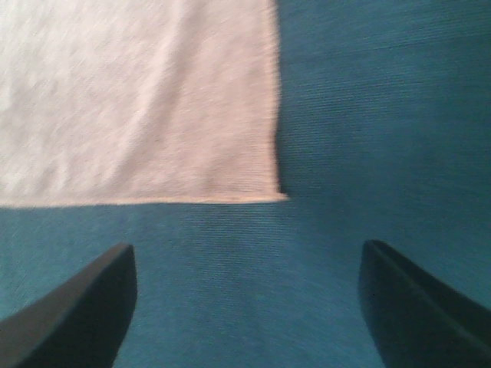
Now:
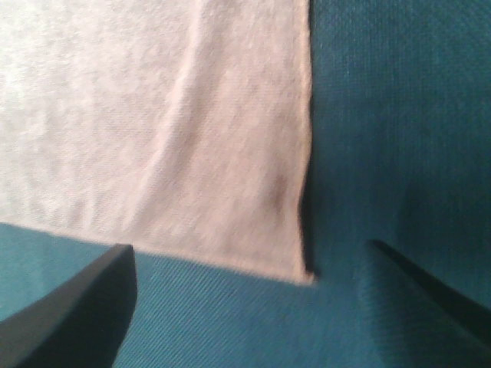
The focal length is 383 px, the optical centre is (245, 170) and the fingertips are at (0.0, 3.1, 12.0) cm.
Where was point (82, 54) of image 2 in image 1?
[58, 31]
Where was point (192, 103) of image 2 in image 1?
[174, 66]
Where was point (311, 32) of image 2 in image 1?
[279, 6]
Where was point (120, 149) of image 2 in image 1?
[98, 113]
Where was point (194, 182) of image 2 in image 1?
[176, 133]
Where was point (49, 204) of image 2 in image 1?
[11, 176]
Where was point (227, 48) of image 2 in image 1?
[205, 22]
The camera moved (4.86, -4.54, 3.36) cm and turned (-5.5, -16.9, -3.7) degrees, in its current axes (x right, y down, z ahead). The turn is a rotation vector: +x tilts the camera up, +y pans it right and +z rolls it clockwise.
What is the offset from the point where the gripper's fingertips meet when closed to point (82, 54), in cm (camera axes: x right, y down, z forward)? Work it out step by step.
Match in image 1: (58, 31)
Lens distortion: small
Corrected for the turn = (58, 31) rotated by (5.5, 16.9, 3.7) degrees = (189, -6)
Disparity in x = 189 - 82 = 107 px
Pixels from centre = 189 - 245 = -56 px
Depth = (focal length × move right - pixels from centre × move ahead) / disparity = (383 × 4.86 - (-56) × 3.36) / 107 = (1861.38 - (-188.16)) / 107 = 2049.54 / 107 = 19.2 cm
Right of the camera = (x - centre x) × depth / focal length = (82 - 245) × 19.2 / 383 = -8.2 cm
Down from the camera = (y - centre y) × depth / focal length = (54 - 170) × 19.2 / 383 = -5.8 cm
From the fingertips = (right, down, depth) - fingertips = (-8.2, -5.8, 19.2) - (0.0, 3.1, 12.0) = (-8.2, -8.9, 7.2) cm
Between the fingers? no
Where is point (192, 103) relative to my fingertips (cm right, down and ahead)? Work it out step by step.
Match in image 1: (174, 66)
Lens distortion: small
Corrected for the turn = (174, 66) rotated by (5.5, 16.9, 3.7) degrees = (296, 25)
Disparity in x = 296 - 192 = 104 px
Pixels from centre = 296 - 245 = 51 px
Depth = (focal length × move right - pixels from centre × move ahead) / disparity = (383 × 4.86 - 51 × 3.36) / 104 = (1861.38 - 171.36) / 104 = 1690.02 / 104 = 16.3 cm
Right of the camera = (x - centre x) × depth / focal length = (192 - 245) × 16.3 / 383 = -2.3 cm
Down from the camera = (y - centre y) × depth / focal length = (103 - 170) × 16.3 / 383 = -2.9 cm
From the fingertips = (right, down, depth) - fingertips = (-2.3, -2.9, 16.3) - (0.0, 3.1, 12.0) = (-2.3, -6.0, 4.3) cm
Between the fingers? no
